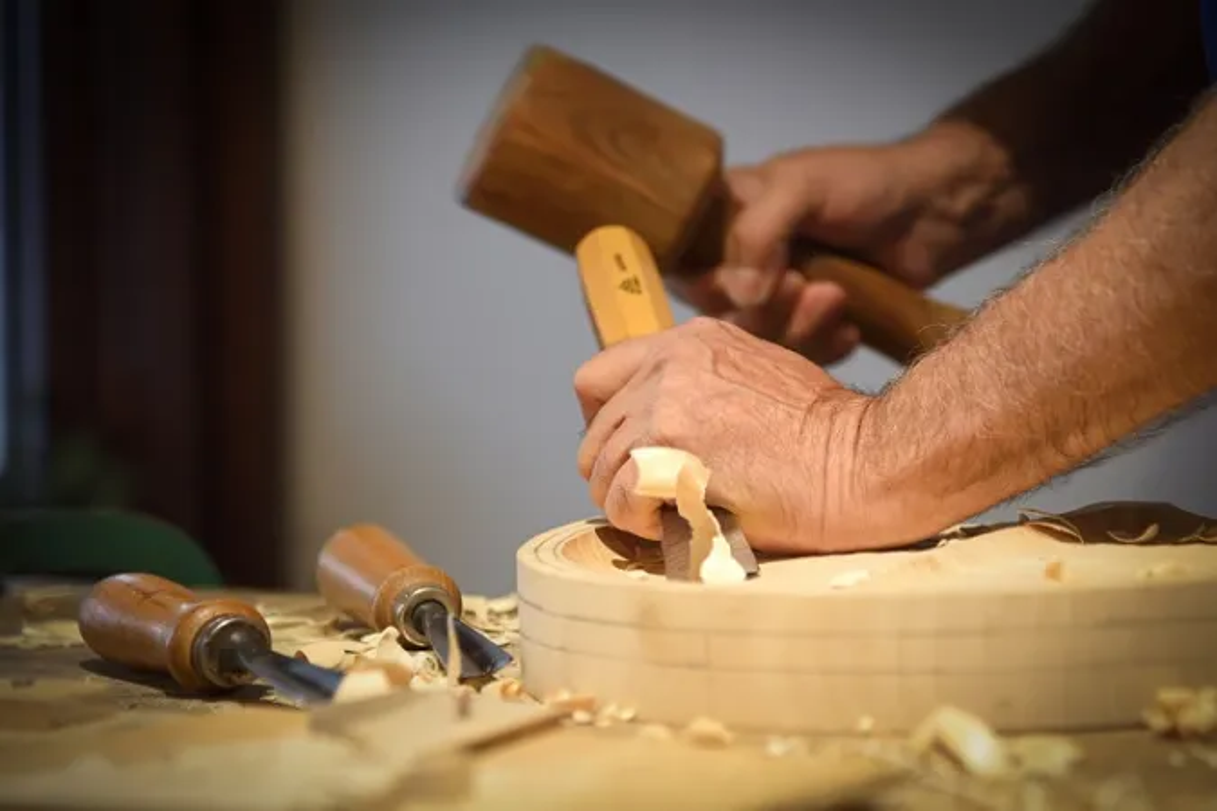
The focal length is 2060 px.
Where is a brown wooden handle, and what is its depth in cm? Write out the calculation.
Pixel: (154, 624)
Opposite edges: (78, 615), (267, 638)
Span in the image = √((267 − 78)² + (638 − 615)²) = 190 px
Physical span ≈ 8.9 cm
Depth = focal length × physical span / span in the image = 2060 × 8.9 / 190 = 96.5 cm
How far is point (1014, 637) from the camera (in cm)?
81.9
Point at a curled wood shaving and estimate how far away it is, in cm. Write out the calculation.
Pixel: (689, 507)
Opposite edges: (653, 447), (732, 583)
Span in the image = √((732 − 653)² + (583 − 447)²) = 157 px
Physical span ≈ 7.0 cm
Depth = focal length × physical span / span in the image = 2060 × 7.0 / 157 = 91.8 cm
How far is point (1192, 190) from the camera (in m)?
0.865
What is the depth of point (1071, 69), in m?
1.335
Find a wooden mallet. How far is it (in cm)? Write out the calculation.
Pixel: (649, 190)
Opposite edges: (491, 114), (949, 330)
Span in the image = √((949 − 491)² + (330 − 114)²) = 506 px
Physical span ≈ 28.6 cm
Depth = focal length × physical span / span in the image = 2060 × 28.6 / 506 = 116.4 cm
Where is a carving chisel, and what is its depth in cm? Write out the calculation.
Pixel: (640, 316)
Opposite edges: (604, 226), (695, 575)
Span in the image = √((695 − 604)² + (575 − 226)²) = 361 px
Physical span ≈ 19.2 cm
Depth = focal length × physical span / span in the image = 2060 × 19.2 / 361 = 109.6 cm
